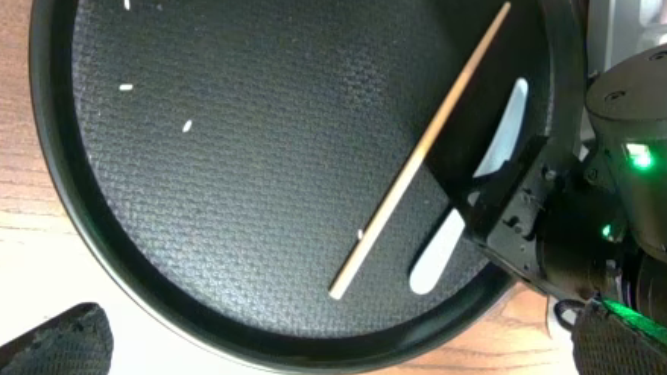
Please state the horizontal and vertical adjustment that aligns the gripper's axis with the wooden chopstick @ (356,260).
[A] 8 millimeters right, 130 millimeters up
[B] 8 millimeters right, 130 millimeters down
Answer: B
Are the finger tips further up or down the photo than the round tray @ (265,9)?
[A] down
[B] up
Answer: A
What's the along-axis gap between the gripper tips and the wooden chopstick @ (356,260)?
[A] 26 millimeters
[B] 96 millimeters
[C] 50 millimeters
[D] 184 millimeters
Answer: D
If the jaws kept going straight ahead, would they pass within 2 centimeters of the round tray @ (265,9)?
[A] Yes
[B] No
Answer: B
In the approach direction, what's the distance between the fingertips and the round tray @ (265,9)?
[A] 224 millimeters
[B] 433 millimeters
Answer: A
